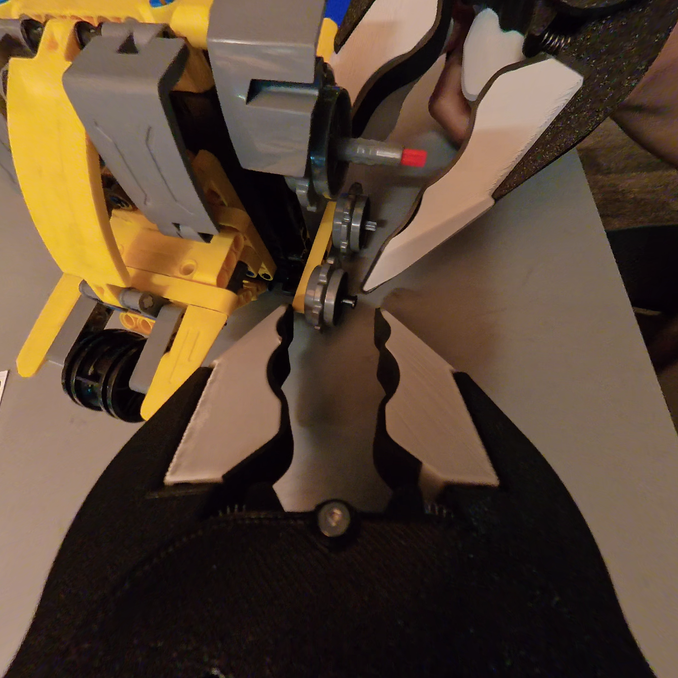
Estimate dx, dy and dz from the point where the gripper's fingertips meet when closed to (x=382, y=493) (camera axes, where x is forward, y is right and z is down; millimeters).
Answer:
(-14, 21, 90)

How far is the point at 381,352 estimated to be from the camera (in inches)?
4.14

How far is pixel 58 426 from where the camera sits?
16.2 cm

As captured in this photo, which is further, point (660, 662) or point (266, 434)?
point (660, 662)

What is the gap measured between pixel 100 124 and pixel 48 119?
1.4 cm

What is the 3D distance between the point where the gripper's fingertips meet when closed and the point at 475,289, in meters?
0.084

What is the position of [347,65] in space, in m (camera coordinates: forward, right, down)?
(0.116, 0.004, -0.112)

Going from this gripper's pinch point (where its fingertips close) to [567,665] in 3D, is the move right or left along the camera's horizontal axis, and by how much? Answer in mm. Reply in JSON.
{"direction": "right", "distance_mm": 30}

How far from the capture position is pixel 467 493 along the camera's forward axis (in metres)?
0.060

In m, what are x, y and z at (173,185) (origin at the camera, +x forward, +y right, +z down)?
(0.073, -0.042, -0.039)

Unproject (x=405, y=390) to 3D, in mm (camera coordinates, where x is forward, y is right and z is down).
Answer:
(86, 20, 15)

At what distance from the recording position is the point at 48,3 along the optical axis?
0.070 meters

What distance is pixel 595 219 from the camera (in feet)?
0.578

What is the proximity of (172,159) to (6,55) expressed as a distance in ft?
0.174

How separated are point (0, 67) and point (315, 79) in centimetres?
8.0

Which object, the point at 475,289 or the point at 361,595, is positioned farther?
the point at 475,289

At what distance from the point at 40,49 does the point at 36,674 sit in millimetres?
115

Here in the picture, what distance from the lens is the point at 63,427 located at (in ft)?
0.529

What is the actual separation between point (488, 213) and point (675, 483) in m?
0.167

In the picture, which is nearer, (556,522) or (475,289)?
(556,522)

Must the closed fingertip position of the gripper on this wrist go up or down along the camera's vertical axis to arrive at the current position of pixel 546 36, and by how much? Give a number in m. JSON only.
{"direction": "up", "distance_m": 0.089}

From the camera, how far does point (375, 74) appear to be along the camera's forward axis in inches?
4.48

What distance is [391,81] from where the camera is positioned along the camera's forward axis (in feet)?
0.390

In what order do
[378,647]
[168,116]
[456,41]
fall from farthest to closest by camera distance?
[456,41] > [168,116] > [378,647]

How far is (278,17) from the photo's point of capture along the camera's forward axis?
0.194ft

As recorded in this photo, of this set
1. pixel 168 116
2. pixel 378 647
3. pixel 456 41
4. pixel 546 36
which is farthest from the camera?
pixel 456 41
